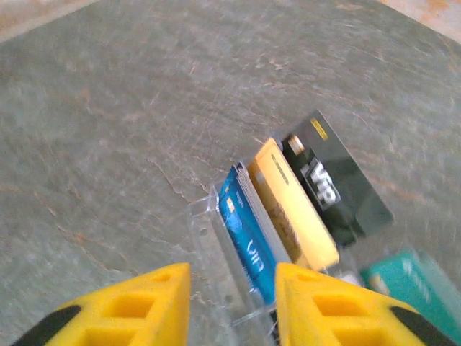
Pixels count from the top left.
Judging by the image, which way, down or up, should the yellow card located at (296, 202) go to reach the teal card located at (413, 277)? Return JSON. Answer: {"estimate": "down"}
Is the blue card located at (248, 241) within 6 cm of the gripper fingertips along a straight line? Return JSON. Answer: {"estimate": false}
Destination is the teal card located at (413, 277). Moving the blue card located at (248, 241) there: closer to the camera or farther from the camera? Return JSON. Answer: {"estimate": "closer"}
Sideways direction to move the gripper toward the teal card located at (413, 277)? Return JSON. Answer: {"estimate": "right"}
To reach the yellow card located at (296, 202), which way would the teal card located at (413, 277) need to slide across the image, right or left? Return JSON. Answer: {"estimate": "left"}
